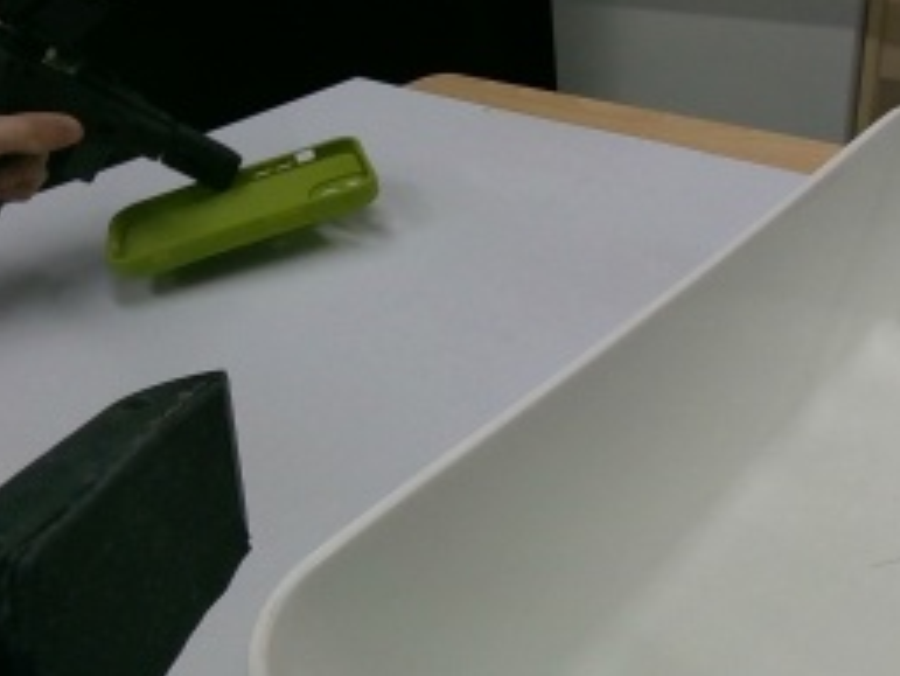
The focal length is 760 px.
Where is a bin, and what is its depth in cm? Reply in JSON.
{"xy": [782, 222], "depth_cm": 21.6}
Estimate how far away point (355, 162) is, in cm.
46.0
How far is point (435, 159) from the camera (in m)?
0.54
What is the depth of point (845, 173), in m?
0.24
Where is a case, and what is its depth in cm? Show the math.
Location: (257, 211)
Endpoints: (106, 255), (371, 166)
Size in pixels = √((371 − 106)² + (255 − 166)²) = 280 px
Actual size ≈ 15.4 cm
Distance from the camera = focal length × actual size ÷ size in pixels = 760 × 15.4 ÷ 280 = 41.8 cm
